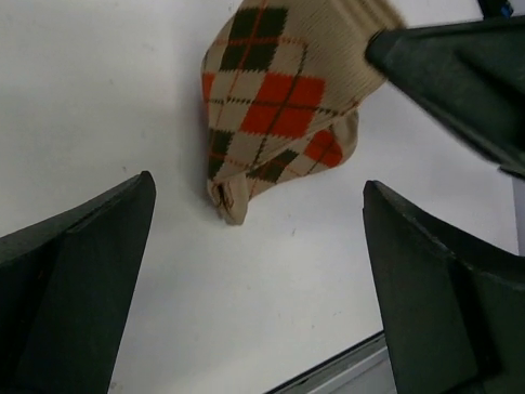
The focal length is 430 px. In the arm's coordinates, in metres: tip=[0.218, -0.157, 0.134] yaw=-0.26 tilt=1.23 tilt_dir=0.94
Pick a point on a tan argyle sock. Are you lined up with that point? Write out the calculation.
Tan argyle sock: at (287, 74)
Where the gripper would land if it went straight down: (104, 196)
Offset right in the picture ≈ 0.031 m
Offset up in the picture ≈ 0.054 m
Picture right, in the arm's axes = (cos(yaw), sin(yaw)) = (cos(-0.26), sin(-0.26)) = (0.966, -0.257)
Picture up, in the arm's axes = (-sin(yaw), cos(yaw)) = (0.257, 0.966)
Move = offset right × picture right + offset up × picture up = 0.031 × (0.966, -0.257) + 0.054 × (0.257, 0.966) = (0.044, 0.044) m
New position = tip + move = (0.218, -0.157) + (0.044, 0.044) = (0.262, -0.113) m
Distance to move = √(0.044² + 0.044²) = 0.062 m
Lined up (within 0.02 m)? 0.062 ≥ 0.02, so no
